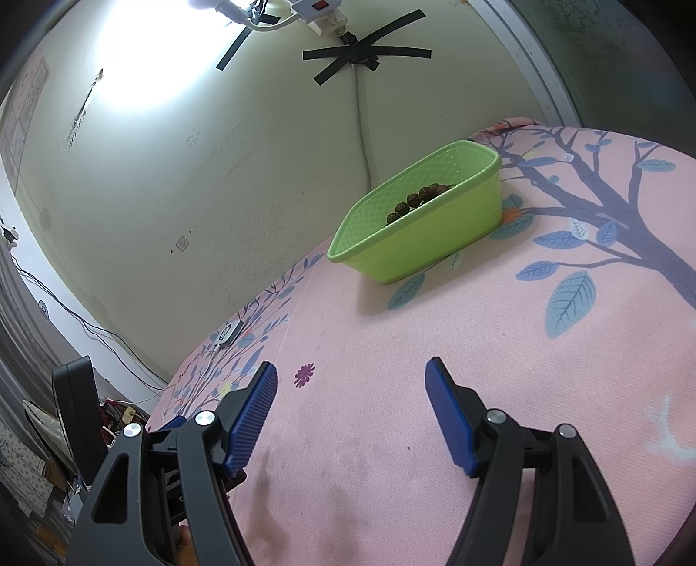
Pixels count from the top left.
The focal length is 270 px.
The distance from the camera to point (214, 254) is 20.0 inches.
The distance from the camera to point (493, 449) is 2.3 inches.
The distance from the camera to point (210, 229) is 18.7 inches.
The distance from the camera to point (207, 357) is 21.5 inches.
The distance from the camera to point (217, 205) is 17.6 inches.
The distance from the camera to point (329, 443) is 6.1 inches.
